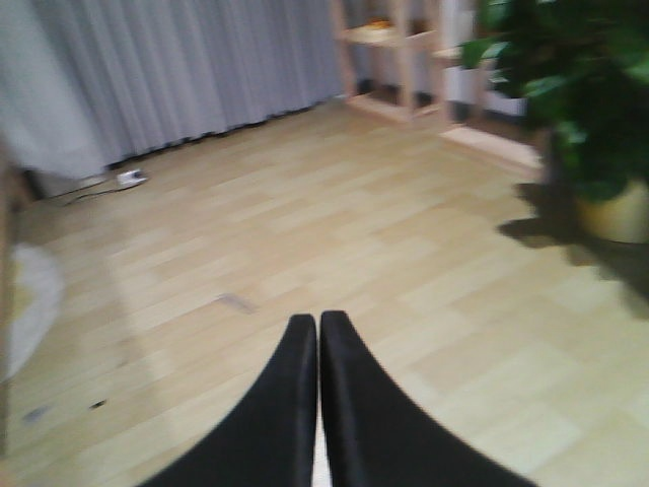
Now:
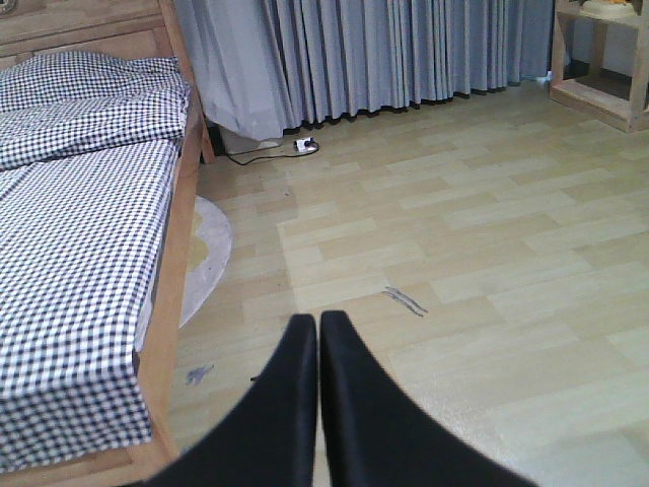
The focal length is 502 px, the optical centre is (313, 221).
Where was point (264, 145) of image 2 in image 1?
[87, 183]
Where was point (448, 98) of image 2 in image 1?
[265, 120]
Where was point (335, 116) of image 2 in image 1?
[158, 146]
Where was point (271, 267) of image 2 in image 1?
[105, 299]
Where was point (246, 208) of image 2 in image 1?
[74, 247]
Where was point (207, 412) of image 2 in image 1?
[48, 448]
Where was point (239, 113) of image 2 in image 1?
[53, 154]
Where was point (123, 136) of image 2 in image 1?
out of view
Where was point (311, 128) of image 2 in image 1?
[137, 160]
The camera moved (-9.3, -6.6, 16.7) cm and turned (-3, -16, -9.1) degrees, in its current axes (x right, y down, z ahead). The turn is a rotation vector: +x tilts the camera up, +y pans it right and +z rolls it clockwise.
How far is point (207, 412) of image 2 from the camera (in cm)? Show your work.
Match in image 1: (48, 448)
Lens distortion: small
Without the rotation = (48, 448) rotated by (3, 16, 9.1) degrees = (185, 367)
Parallax in y = 367 - 412 = -45 px
Pixels from centre = 367 - 221 = 146 px
Depth = (focal length * move down - pixels from centre * move ahead) / parallax = (502 * (-6.6) - 146 * 16.7) / (-45) = (-3313.2 - 2438.2) / (-45) = -5751.4 / (-45) = 127.8 cm
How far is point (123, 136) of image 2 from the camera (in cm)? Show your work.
Match in image 1: out of view, so can't triangulate
Depth ~ 172.2 cm
